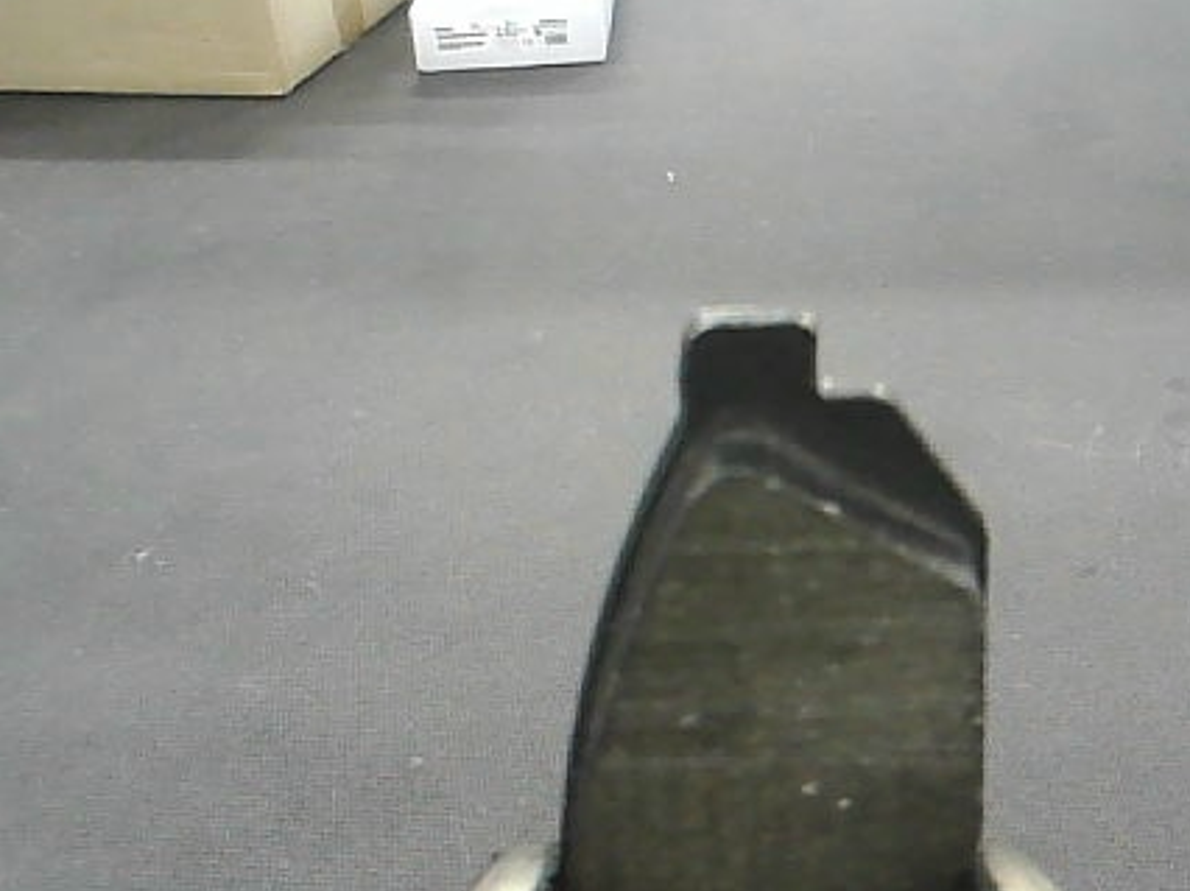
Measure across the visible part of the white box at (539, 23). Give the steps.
Physical size ~ 13.9 cm
Edges: (412, 23), (610, 23)
Size in the image = 610 - 412 = 198 px
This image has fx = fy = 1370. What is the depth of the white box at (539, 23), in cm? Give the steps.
Distance = focal length * physical size / size in the image = 1370 * 13.9 / 198 = 96.2 cm
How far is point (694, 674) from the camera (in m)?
0.117
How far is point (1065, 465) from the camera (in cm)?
57.0
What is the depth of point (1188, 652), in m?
0.476
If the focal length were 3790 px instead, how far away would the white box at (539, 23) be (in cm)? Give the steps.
Distance = focal length * physical size / size in the image = 3790 * 13.9 / 198 = 266.1 cm
